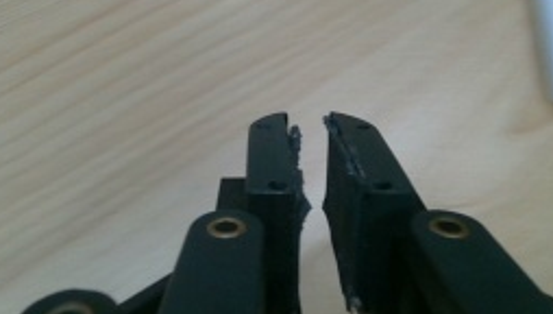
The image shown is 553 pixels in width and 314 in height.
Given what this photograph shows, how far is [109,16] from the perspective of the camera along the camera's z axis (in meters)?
0.18

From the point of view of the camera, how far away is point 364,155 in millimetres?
88

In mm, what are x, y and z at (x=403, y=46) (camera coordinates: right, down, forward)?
(49, -43, 182)

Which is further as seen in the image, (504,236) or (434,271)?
(504,236)

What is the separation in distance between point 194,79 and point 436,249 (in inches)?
4.88

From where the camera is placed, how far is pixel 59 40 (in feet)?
0.58

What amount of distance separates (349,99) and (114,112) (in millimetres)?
84

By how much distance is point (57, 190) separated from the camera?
0.500ft

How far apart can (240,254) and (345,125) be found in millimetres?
42

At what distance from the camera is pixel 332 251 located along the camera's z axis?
0.14 meters

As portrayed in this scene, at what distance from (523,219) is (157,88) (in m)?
0.13

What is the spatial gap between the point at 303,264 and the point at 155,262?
0.04 meters

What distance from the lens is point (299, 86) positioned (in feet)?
0.57

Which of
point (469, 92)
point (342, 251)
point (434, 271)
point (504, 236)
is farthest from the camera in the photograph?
point (469, 92)

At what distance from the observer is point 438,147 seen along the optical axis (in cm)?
16.4

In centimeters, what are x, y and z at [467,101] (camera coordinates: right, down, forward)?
(6.9, -2.0, 17.2)

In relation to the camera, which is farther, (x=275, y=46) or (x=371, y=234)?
(x=275, y=46)

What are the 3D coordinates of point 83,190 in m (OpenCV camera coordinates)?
(-0.063, 0.011, 0.153)

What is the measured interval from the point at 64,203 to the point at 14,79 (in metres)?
0.06

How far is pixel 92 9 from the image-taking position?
0.18m

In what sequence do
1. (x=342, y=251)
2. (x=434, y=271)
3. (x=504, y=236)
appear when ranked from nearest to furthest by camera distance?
(x=434, y=271) < (x=342, y=251) < (x=504, y=236)

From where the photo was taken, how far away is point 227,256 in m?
0.07

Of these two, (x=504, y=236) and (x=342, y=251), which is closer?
(x=342, y=251)
